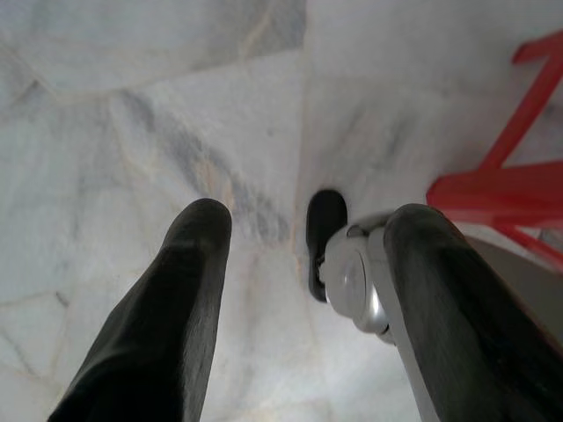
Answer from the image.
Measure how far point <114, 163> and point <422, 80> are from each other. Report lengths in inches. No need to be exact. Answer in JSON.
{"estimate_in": 22}
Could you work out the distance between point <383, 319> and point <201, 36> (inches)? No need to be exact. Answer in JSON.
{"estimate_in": 22}
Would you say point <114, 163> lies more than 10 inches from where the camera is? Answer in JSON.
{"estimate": true}
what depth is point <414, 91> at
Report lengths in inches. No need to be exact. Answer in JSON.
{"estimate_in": 25}
